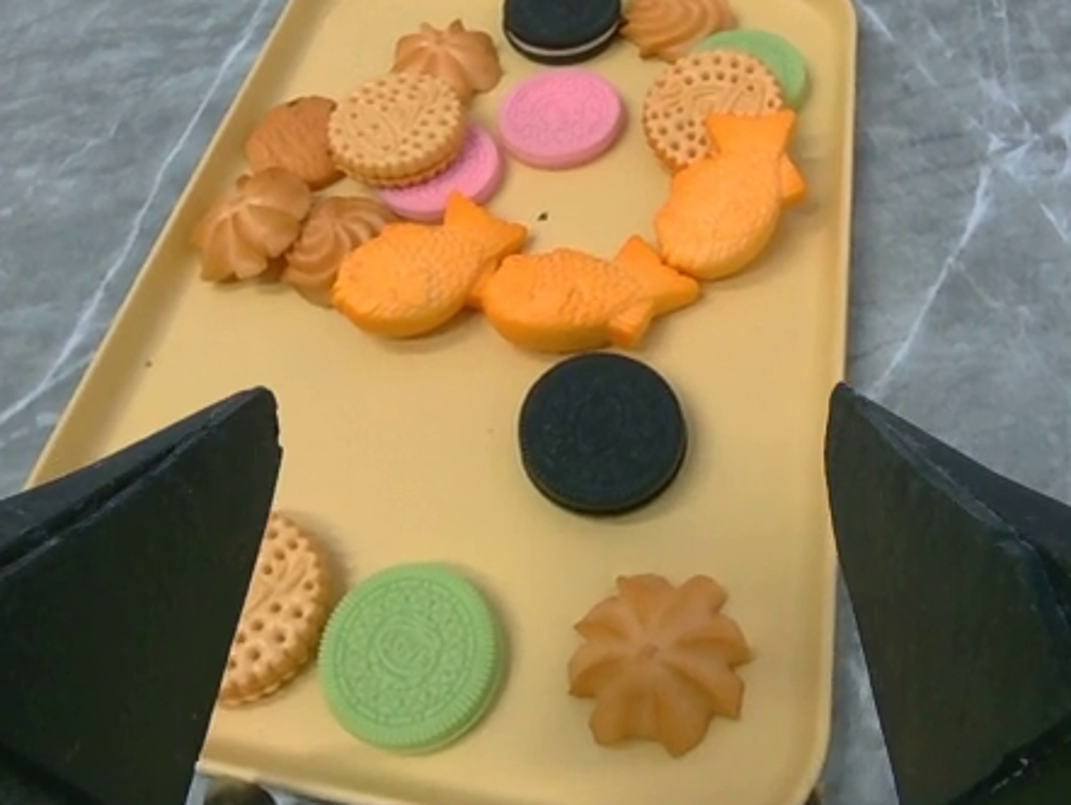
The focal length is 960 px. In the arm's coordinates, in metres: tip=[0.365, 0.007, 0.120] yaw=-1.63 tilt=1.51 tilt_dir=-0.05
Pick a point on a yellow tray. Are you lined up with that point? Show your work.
Yellow tray: at (396, 430)
Where the gripper would land if lowered vertically: (605, 627)
Gap right in the picture ≈ -0.061 m
Gap up in the picture ≈ 0.061 m
Picture right, in the arm's axes = (cos(yaw), sin(yaw)) = (cos(-1.63), sin(-1.63)) = (-0.059, -0.998)
Picture up, in the arm's axes = (-sin(yaw), cos(yaw)) = (0.998, -0.059)
Move = gap right × picture right + gap up × picture up = -0.061 × (-0.059, -0.998) + 0.061 × (0.998, -0.059) = (0.064, 0.057) m
New position = tip + move = (0.365, 0.007) + (0.064, 0.057) = (0.429, 0.064) m
Distance to move = √(0.064² + 0.057²) = 0.086 m
Lined up (within 0.02 m)? 0.086 ≥ 0.02, so no
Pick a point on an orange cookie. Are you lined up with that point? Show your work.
Orange cookie: at (723, 83)
Where the gripper would land if lowered vertically: (605, 627)
Gap right in the picture ≈ 0.043 m
Gap up in the picture ≈ 0.177 m
Picture right, in the arm's axes = (cos(yaw), sin(yaw)) = (cos(-1.63), sin(-1.63)) = (-0.059, -0.998)
Picture up, in the arm's axes = (-sin(yaw), cos(yaw)) = (0.998, -0.059)
Move = gap right × picture right + gap up × picture up = 0.043 × (-0.059, -0.998) + 0.177 × (0.998, -0.059) = (0.174, -0.053) m
New position = tip + move = (0.365, 0.007) + (0.174, -0.053) = (0.539, -0.046) m
Distance to move = √(0.174² + (-0.053)²) = 0.182 m
Lined up (within 0.02 m)? 0.182 ≥ 0.02, so no
